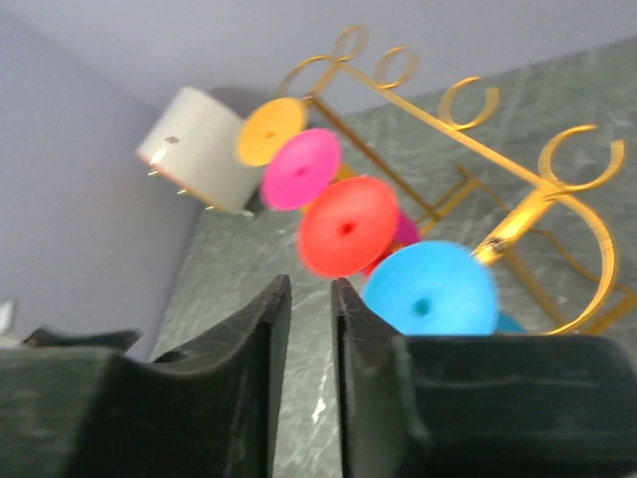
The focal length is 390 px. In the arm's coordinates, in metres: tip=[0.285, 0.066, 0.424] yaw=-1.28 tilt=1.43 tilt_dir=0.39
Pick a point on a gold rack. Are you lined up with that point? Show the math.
Gold rack: at (549, 191)
Spot straight below the gripper: (531, 397)
Gap right in the picture ~ 0.083 m
Gap up in the picture ~ 0.058 m
Picture right, in the arm's axes = (cos(yaw), sin(yaw)) = (cos(-1.28), sin(-1.28)) = (0.287, -0.958)
Picture up, in the arm's axes = (-sin(yaw), cos(yaw)) = (0.958, 0.287)
Move = gap right * picture right + gap up * picture up = 0.083 * (0.287, -0.958) + 0.058 * (0.958, 0.287) = (0.079, -0.063) m
Target = tip + move = (0.285, 0.066) + (0.079, -0.063) = (0.364, 0.003) m
Length of the move = sqrt(0.079**2 + (-0.063)**2) = 0.101 m
Lined up (within 0.02 m)? 0.101 >= 0.02, so no
